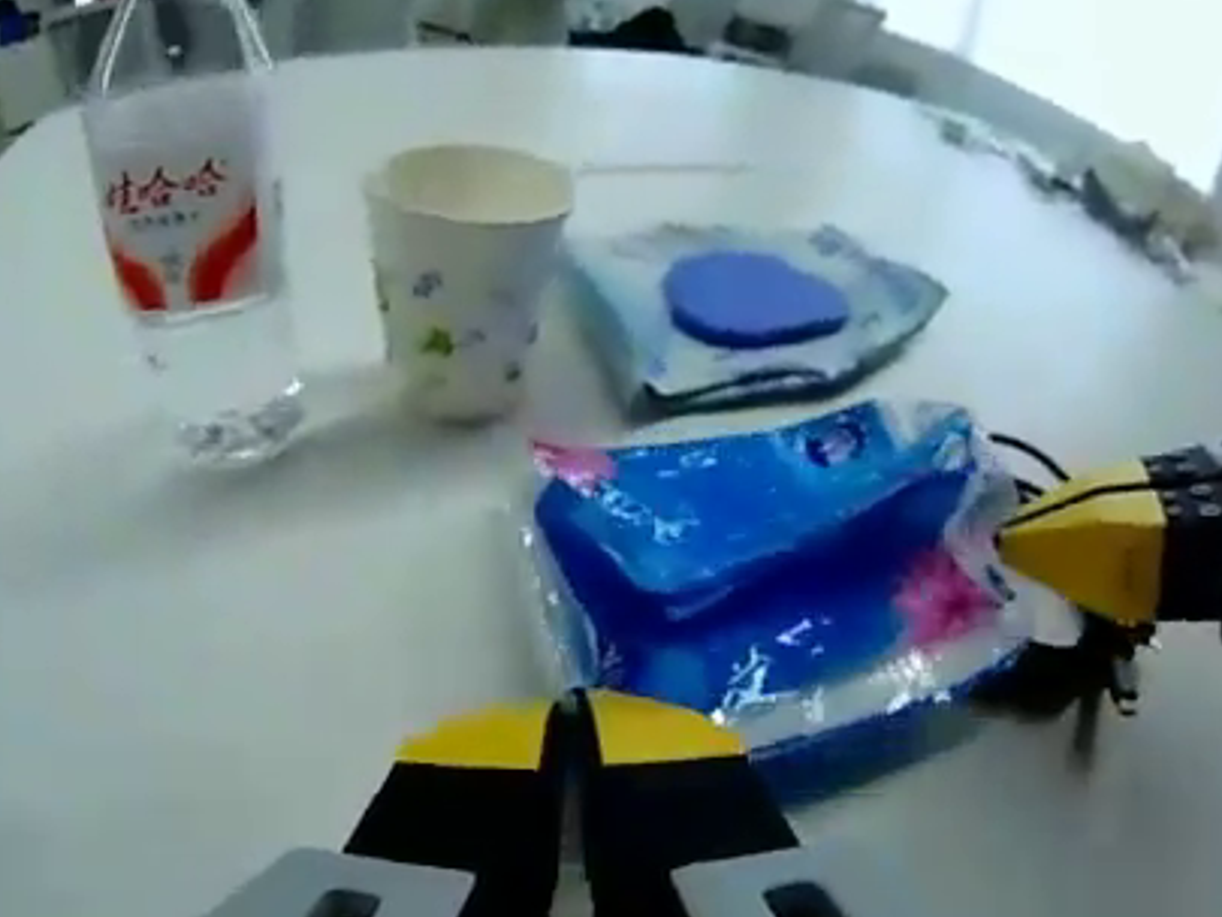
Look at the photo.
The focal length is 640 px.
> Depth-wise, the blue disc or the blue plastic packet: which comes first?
The blue plastic packet.
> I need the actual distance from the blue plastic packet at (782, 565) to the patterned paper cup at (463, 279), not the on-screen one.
0.115 m.
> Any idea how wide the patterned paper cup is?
0.054 m.
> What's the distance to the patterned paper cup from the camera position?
0.179 m.
